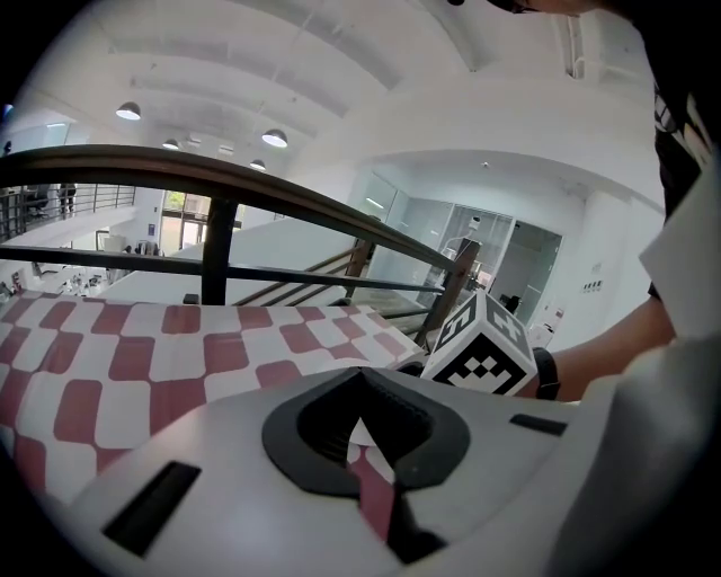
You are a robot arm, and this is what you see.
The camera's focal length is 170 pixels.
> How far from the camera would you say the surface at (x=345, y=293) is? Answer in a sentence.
The distance from the camera to the surface at (x=345, y=293) is 2.71 m.
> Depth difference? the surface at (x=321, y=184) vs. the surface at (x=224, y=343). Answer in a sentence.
The extra depth of the surface at (x=321, y=184) over the surface at (x=224, y=343) is 3.44 m.
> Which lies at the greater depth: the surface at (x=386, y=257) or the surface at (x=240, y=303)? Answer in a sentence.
Between the surface at (x=386, y=257) and the surface at (x=240, y=303), the greater distance from the camera belongs to the surface at (x=386, y=257).
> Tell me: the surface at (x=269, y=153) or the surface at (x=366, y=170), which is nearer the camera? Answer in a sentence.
Of the surface at (x=269, y=153) and the surface at (x=366, y=170), the lower depth value goes to the surface at (x=366, y=170).
